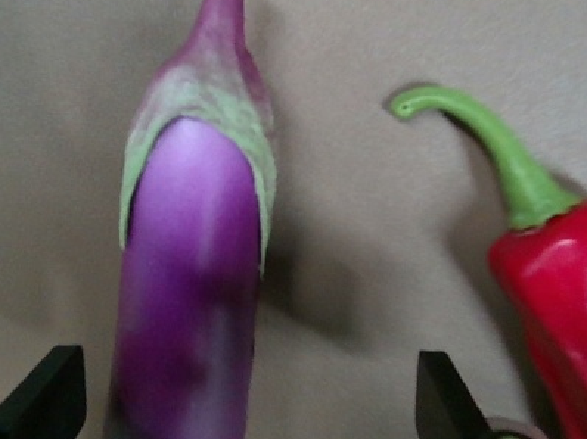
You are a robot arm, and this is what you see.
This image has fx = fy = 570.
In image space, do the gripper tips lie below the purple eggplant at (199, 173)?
Yes
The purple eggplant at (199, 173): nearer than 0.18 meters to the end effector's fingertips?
Yes
